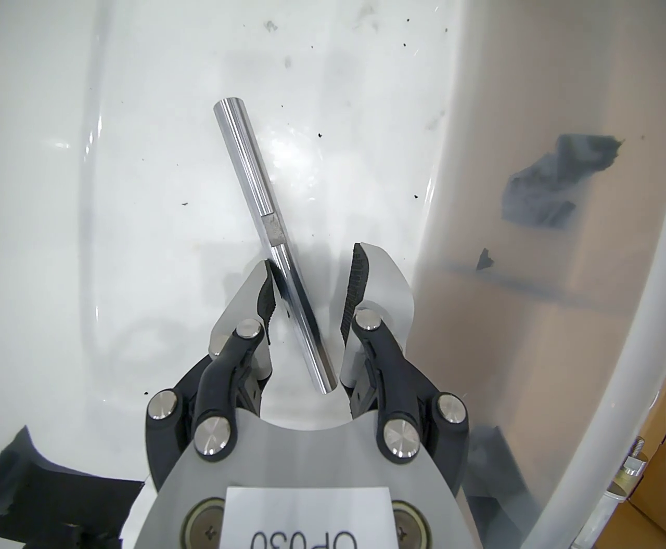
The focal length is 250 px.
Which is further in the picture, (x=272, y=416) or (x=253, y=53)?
(x=272, y=416)

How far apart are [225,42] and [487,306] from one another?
6.31 inches

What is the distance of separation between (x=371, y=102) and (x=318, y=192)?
51 mm

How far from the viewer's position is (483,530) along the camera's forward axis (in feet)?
0.257

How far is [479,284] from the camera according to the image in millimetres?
99

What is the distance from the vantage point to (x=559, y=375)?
0.213 ft

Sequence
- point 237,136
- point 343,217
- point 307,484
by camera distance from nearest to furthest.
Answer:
point 307,484 < point 237,136 < point 343,217

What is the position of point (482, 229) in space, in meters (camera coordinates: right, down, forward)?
(0.067, -0.016, 0.101)

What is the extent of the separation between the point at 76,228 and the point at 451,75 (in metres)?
0.200

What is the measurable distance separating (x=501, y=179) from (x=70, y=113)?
0.626ft

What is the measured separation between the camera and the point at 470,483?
0.289 ft

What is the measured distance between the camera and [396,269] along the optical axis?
99 millimetres

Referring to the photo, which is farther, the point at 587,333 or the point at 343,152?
the point at 343,152

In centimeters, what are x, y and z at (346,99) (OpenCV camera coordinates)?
(1.4, -8.1, 11.8)

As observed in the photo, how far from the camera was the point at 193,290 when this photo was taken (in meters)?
0.131

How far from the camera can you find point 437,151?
125mm

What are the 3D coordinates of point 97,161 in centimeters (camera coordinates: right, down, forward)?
(-10.4, -5.1, 11.7)

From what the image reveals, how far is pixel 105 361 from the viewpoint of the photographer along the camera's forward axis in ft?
0.444

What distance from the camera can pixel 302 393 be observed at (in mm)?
147

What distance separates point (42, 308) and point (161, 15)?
0.156 metres

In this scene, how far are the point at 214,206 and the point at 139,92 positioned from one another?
2.40 inches

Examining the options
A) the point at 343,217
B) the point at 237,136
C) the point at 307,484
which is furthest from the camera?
the point at 343,217

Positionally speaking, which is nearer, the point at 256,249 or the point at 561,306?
the point at 561,306
